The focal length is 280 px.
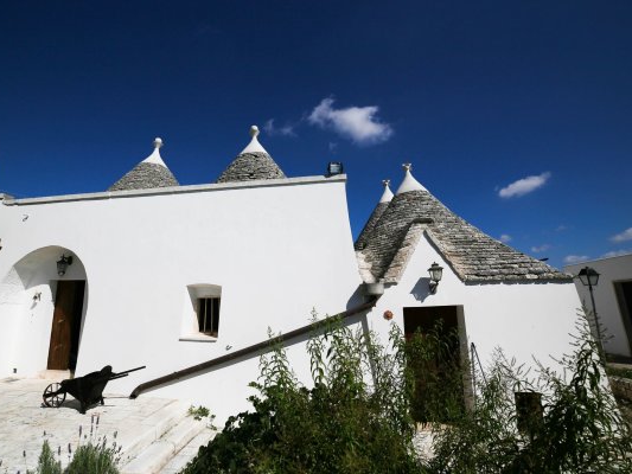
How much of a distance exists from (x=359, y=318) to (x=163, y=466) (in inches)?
149

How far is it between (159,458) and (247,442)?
142 cm

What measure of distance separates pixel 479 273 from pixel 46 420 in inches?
313

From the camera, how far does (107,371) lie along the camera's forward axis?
480cm

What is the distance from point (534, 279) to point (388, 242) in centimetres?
285

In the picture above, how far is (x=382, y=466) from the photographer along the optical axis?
242 centimetres

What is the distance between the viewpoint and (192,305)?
6.15 metres

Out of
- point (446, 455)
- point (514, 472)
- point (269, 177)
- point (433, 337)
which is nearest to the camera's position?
point (514, 472)

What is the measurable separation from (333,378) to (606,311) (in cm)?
1541

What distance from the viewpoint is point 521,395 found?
3.12 metres

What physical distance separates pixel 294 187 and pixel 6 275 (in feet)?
23.5

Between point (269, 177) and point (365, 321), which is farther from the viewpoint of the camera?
point (269, 177)

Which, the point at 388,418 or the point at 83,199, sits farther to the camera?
the point at 83,199

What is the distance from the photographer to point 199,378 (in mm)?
5498

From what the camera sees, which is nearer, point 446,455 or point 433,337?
point 446,455

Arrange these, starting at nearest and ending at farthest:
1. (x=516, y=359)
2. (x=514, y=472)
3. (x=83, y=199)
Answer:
(x=514, y=472), (x=516, y=359), (x=83, y=199)

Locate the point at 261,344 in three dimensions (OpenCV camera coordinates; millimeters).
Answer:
(-1071, 2051, 5352)

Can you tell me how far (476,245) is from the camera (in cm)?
662

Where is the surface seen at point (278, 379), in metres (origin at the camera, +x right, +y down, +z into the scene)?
(-0.45, 1.64, 3.23)

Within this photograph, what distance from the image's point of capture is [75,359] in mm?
6599

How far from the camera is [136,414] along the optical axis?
180 inches

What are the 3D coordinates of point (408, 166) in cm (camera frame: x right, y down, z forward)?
(283, -220, 917)

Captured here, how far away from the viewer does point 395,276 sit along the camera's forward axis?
5748 millimetres
